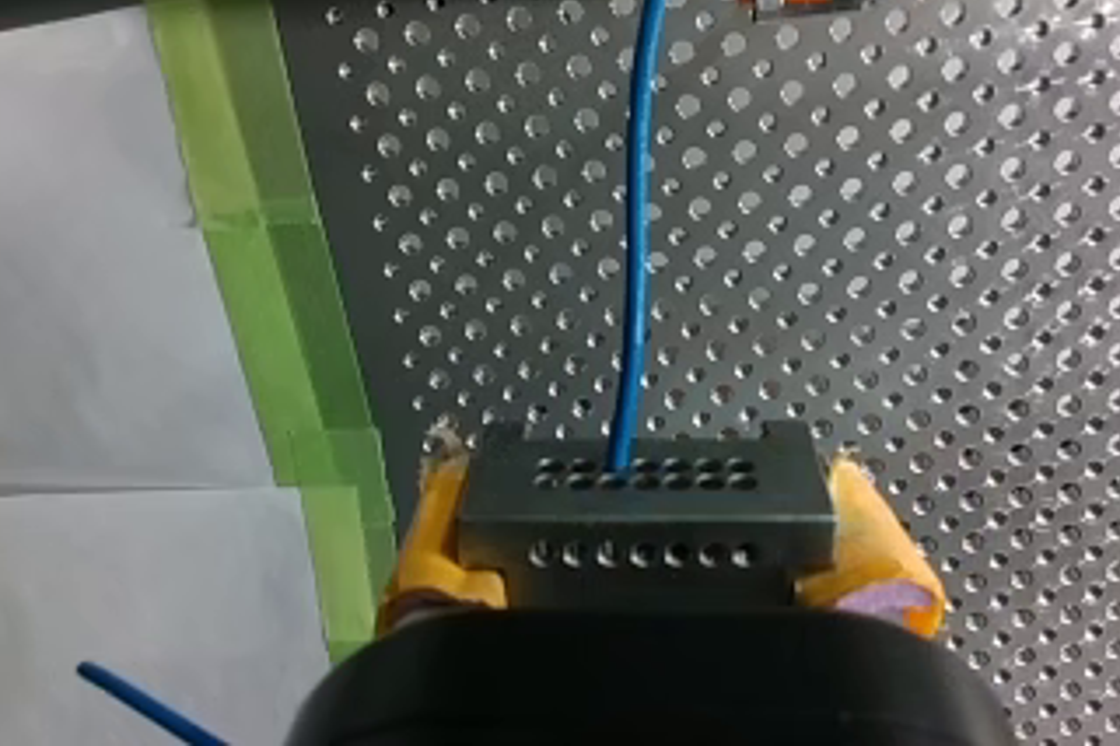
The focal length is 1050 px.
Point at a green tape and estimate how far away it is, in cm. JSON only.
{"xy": [211, 22], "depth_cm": 41.0}
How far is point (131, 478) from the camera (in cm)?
48.4
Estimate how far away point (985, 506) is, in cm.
45.5
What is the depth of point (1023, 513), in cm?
45.6
